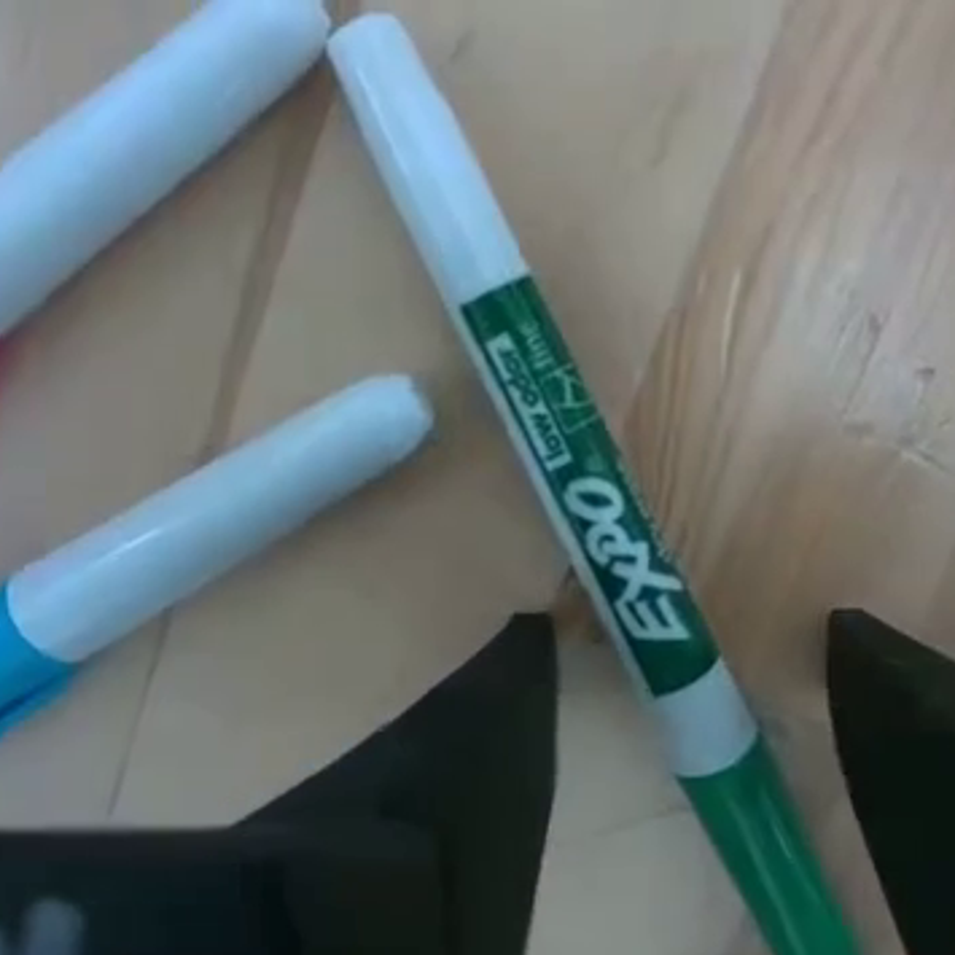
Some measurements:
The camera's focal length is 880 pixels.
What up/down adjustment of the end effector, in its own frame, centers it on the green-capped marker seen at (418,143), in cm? Should be 5.7 cm up.
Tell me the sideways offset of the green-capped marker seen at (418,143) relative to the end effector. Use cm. Best guess: 2.8 cm left.
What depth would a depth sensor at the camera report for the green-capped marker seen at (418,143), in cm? About 7.9 cm from the camera.
